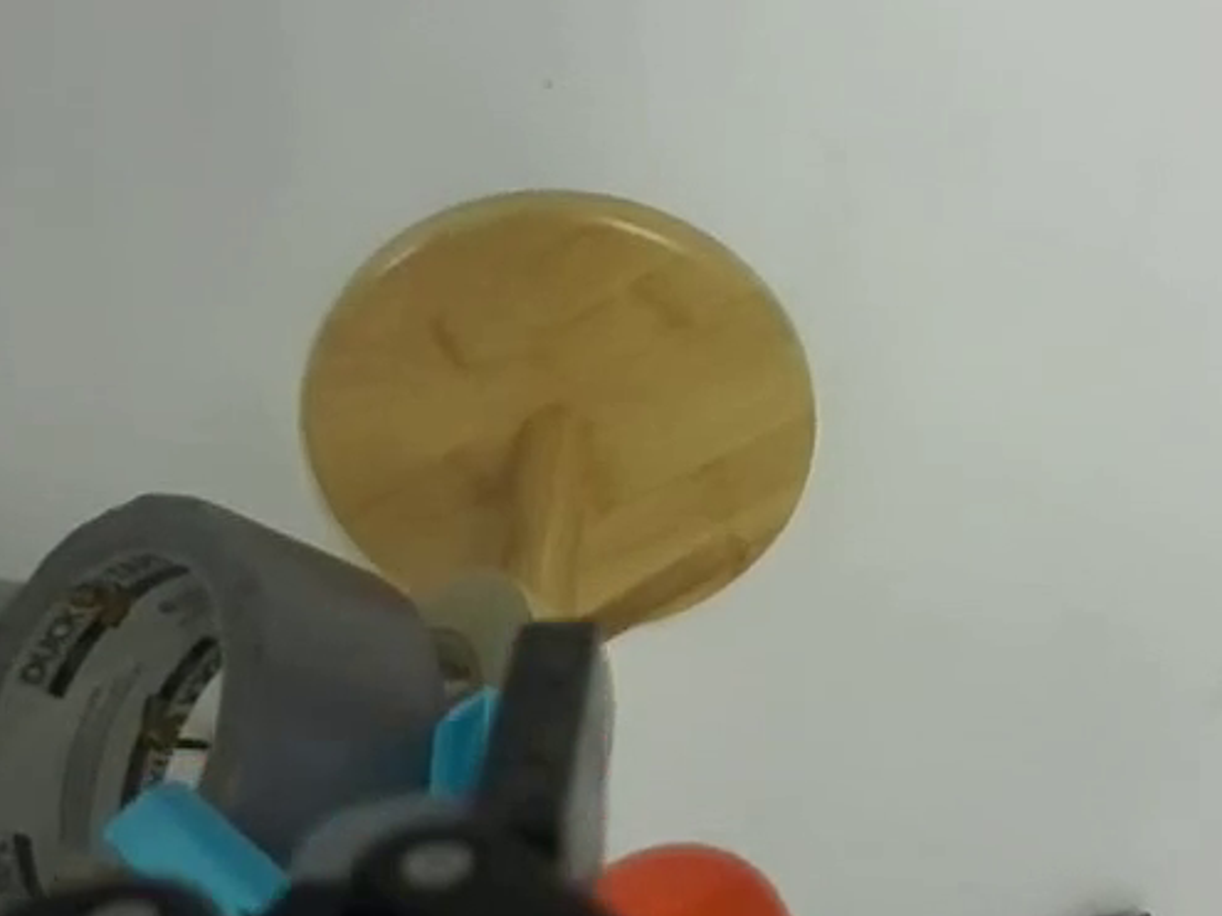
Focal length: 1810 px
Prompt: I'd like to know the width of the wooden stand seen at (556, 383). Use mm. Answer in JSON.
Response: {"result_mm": 164}

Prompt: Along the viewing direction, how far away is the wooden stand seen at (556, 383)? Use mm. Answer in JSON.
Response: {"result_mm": 570}

